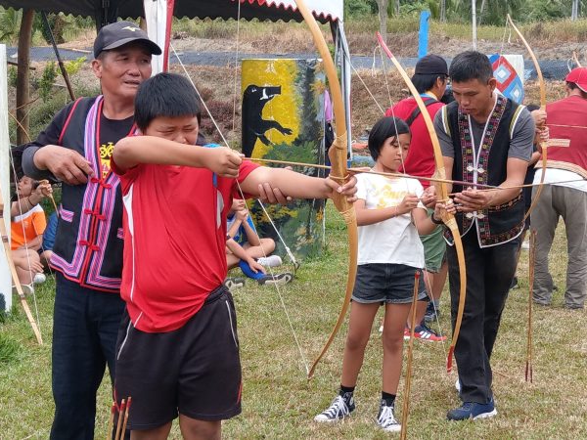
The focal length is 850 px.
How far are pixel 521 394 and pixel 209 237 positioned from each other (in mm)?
2659

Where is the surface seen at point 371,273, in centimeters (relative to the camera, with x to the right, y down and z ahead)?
(37, 25, 399)

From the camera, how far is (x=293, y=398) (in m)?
4.49

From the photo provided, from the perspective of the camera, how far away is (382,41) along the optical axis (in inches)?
180

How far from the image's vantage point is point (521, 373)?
4.95m

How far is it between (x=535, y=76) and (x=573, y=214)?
1489 cm

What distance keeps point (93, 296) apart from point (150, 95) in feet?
2.40

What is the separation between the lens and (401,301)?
3.97m

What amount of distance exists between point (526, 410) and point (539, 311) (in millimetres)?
2414

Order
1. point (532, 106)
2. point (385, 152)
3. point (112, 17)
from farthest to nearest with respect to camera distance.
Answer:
point (112, 17)
point (532, 106)
point (385, 152)

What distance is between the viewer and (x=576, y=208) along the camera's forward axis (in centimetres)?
667

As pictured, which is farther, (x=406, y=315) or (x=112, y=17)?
(x=112, y=17)

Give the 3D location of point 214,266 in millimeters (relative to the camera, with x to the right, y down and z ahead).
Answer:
(-238, 140, 2579)

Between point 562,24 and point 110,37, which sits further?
point 562,24

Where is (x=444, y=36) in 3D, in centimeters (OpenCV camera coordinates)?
(517, -628, 2896)

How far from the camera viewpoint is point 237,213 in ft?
23.5

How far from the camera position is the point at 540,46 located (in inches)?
1036

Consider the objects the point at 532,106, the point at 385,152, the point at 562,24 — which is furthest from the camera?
the point at 562,24

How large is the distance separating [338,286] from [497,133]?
3.40 meters

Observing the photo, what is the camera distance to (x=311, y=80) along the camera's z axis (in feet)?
26.0

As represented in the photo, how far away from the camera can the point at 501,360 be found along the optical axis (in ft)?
17.0

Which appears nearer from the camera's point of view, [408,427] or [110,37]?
[110,37]

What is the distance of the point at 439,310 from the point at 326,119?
3.18m
